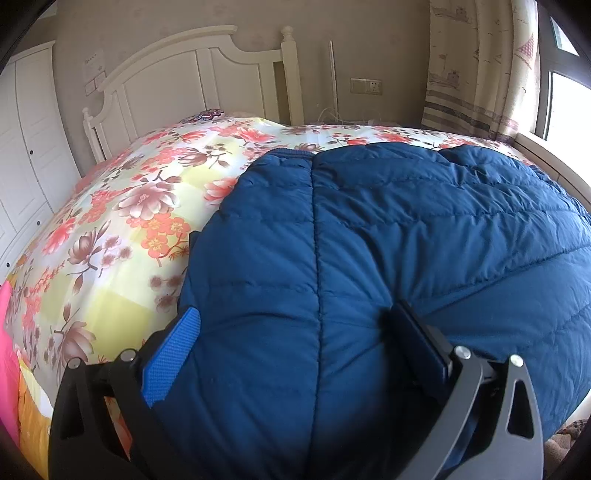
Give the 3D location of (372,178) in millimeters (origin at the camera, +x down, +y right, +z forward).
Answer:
(-49, 60, 164)

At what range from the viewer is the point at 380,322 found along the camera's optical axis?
105 millimetres

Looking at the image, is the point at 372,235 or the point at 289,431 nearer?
the point at 289,431

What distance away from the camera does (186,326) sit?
0.094 meters

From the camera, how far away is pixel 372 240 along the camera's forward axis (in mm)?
132

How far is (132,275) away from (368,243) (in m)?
0.192

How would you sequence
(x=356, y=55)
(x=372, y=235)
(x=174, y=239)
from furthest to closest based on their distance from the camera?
1. (x=356, y=55)
2. (x=174, y=239)
3. (x=372, y=235)

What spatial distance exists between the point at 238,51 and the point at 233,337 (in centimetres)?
127.1

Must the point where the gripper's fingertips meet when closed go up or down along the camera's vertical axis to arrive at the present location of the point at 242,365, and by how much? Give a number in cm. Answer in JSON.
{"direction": "down", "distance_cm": 2.1}

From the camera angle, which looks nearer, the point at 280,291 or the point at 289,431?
the point at 289,431

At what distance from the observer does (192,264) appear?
0.430 ft

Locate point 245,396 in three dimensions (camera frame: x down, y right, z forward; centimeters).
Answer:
(6.7, -2.1, 8.1)

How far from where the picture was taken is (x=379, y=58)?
32.79 inches

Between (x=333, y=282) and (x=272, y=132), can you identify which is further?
(x=272, y=132)

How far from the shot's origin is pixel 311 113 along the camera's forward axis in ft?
3.504

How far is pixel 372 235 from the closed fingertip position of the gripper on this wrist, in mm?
62

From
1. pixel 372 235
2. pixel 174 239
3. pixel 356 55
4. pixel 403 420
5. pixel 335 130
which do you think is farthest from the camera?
pixel 356 55

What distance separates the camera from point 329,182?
173 millimetres

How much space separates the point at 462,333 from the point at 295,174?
16.7cm

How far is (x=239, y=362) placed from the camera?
0.092 m

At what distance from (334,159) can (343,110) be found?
1.080m

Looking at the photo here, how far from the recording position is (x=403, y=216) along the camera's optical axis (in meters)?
0.137

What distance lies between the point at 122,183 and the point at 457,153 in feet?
1.430

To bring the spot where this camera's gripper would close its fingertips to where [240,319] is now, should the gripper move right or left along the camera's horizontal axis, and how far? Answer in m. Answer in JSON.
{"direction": "left", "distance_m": 0.026}

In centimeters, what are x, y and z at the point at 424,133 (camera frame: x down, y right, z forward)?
(-26.5, 31.4, 43.9)

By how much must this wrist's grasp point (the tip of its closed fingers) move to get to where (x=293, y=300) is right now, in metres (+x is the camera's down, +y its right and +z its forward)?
(-0.007, 0.000, -0.021)

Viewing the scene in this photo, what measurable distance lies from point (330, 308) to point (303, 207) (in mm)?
74
